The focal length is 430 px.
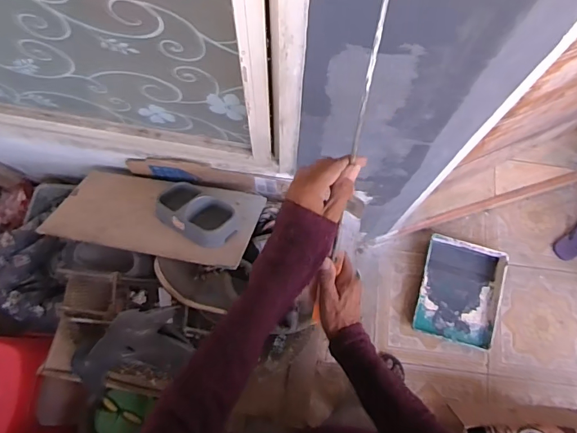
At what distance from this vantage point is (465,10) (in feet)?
1.59

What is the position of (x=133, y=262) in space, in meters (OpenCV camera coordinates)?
(-0.355, 0.105, 0.982)

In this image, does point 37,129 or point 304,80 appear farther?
point 37,129

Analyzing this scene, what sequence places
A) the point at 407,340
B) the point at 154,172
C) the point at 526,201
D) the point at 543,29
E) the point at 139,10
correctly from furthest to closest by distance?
the point at 526,201, the point at 407,340, the point at 154,172, the point at 139,10, the point at 543,29

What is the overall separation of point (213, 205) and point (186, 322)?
264 millimetres

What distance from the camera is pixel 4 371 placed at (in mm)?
1096

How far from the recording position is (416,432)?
19.79 inches

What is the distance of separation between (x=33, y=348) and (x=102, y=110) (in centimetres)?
64.6

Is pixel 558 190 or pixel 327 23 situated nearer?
pixel 327 23

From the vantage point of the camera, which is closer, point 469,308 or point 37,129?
point 37,129

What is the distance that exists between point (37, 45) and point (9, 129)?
1.476 ft

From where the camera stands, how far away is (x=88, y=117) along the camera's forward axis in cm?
97.8

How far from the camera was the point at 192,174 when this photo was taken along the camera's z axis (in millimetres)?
1085

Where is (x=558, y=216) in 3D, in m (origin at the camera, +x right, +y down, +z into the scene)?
(1.034, 0.000, 1.636)

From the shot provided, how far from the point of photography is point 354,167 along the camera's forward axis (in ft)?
1.59

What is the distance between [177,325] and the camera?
0.93m

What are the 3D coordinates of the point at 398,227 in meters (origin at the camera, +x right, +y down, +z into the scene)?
(0.395, 0.038, 1.540)

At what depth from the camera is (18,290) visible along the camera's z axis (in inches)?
47.40

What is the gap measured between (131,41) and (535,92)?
899 millimetres

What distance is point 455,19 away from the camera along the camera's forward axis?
499mm

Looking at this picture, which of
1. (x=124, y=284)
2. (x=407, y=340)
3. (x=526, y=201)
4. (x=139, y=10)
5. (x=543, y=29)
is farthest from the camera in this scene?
(x=526, y=201)

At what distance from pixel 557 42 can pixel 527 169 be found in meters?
1.24

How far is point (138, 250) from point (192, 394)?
0.60 meters
